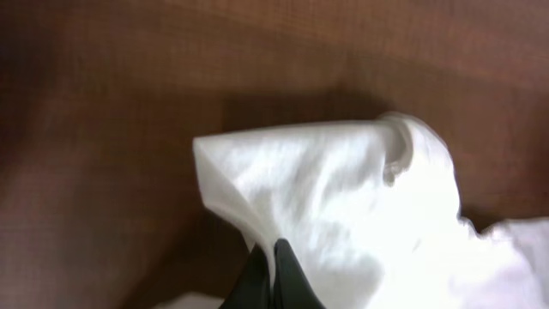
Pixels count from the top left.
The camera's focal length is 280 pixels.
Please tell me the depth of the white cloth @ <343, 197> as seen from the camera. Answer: 14.5 centimetres, roughly.
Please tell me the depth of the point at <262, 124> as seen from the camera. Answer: 14.0 centimetres, roughly.
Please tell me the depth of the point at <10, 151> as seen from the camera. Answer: 10.6 centimetres, roughly.
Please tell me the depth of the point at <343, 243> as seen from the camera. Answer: 15.0 centimetres, roughly.
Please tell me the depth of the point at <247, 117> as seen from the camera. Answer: 13.7 centimetres, roughly.
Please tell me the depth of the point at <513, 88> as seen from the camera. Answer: 20.4 centimetres, roughly.
